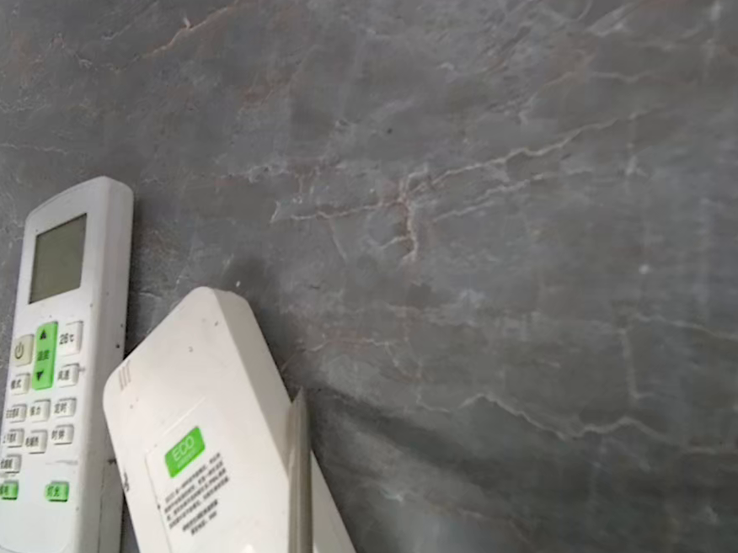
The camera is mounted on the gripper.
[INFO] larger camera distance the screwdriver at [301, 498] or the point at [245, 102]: The point at [245, 102].
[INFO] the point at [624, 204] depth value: 12.2 cm.
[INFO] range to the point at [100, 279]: 18.3 cm.
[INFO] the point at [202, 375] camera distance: 14.6 cm.
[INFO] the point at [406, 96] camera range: 15.5 cm.
